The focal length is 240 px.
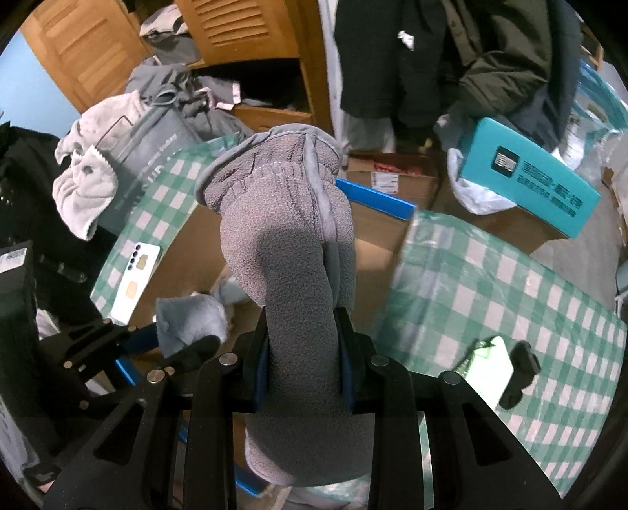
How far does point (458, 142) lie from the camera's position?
40.8 centimetres

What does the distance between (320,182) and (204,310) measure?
4.50 inches

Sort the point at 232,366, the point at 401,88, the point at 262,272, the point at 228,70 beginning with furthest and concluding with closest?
1. the point at 228,70
2. the point at 401,88
3. the point at 262,272
4. the point at 232,366

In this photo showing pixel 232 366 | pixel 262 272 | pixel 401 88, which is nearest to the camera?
pixel 232 366

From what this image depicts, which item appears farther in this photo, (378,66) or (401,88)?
(401,88)

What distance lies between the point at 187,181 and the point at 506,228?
28.53 inches

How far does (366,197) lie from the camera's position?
23.1 cm

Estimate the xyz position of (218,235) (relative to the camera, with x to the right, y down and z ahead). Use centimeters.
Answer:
(-11.5, -2.4, 31.3)

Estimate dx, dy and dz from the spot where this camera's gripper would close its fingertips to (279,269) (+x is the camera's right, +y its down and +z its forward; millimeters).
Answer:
(-12, -30, -22)

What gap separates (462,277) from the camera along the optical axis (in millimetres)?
264

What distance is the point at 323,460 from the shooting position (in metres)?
0.065

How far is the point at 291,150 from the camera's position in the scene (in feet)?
0.448

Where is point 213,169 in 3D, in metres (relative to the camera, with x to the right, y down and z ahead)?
(-0.052, -0.048, 0.126)

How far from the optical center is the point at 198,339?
14.7cm

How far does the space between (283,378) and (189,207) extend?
42.1cm

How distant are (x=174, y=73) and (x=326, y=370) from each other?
889 millimetres

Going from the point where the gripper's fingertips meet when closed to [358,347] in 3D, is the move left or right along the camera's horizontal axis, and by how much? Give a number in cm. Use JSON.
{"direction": "right", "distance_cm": 1.9}

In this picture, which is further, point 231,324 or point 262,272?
point 231,324

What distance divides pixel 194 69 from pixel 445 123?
92.7cm

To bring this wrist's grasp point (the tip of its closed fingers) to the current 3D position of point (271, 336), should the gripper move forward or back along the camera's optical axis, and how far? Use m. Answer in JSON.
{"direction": "back", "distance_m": 0.036}

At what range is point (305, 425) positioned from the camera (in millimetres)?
72

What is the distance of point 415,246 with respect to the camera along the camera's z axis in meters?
0.296

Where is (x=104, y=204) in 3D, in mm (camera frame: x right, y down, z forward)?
(-413, -101, 369)

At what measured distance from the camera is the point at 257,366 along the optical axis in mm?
74

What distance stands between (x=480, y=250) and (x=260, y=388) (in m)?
0.329

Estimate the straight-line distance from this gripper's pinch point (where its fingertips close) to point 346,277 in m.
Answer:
0.032

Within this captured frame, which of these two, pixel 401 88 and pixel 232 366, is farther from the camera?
pixel 401 88
